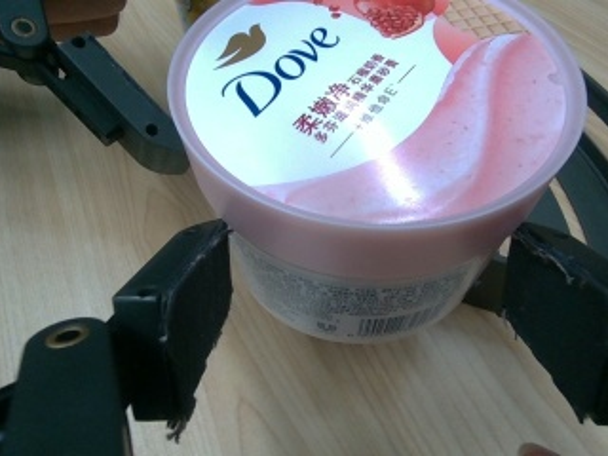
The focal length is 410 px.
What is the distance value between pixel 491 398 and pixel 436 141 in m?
0.140

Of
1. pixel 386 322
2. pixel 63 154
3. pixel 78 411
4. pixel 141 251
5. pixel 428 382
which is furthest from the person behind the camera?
pixel 63 154

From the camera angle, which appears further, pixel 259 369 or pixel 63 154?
pixel 63 154

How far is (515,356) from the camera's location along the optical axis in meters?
0.177

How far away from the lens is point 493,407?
0.166 metres

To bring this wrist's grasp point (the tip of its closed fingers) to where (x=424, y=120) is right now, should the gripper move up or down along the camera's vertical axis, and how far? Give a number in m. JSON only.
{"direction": "up", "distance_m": 0.026}

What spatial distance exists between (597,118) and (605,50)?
93 millimetres

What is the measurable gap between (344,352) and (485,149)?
131 mm

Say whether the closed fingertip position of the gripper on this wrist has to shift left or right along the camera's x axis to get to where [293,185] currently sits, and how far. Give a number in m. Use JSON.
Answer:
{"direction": "left", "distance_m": 0.017}

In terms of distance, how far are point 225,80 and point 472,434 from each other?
159mm

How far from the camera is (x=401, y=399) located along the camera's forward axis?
169mm

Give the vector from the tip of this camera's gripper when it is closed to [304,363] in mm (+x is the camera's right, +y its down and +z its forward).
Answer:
(-14, 52, 67)

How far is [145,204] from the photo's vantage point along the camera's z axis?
23.2 cm

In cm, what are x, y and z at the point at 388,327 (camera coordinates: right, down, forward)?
(1.9, 2.3, 9.3)

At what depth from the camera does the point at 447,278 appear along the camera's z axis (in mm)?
79

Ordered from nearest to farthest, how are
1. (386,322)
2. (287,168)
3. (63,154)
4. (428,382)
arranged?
(287,168) < (386,322) < (428,382) < (63,154)

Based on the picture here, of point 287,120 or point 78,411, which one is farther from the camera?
point 287,120

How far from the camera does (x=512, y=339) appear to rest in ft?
0.597

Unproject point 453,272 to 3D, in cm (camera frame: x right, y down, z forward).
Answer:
(2.9, 0.9, 7.8)

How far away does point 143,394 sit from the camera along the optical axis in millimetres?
61

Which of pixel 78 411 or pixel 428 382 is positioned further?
pixel 428 382

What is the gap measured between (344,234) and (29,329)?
0.187 metres

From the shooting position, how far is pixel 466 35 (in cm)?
8.6

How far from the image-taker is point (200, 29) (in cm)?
8.9

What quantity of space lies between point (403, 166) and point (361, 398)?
12.9 centimetres

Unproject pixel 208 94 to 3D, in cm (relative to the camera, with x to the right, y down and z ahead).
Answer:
(-1.8, -2.6, 8.1)

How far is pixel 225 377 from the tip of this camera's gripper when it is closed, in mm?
99
